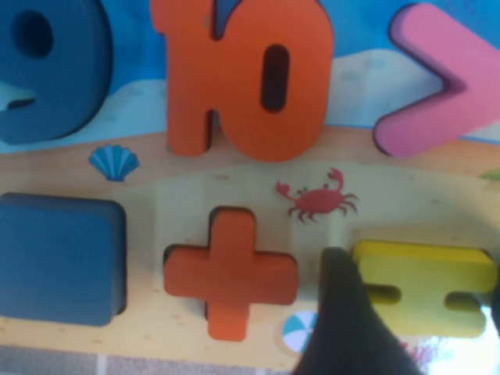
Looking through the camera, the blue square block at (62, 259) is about 12.2 centimeters away.
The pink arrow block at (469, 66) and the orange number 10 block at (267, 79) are 4.4 centimeters apart.
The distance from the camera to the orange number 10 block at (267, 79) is 11.1 centimeters.
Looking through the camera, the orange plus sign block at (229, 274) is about 12.2 centimeters away.
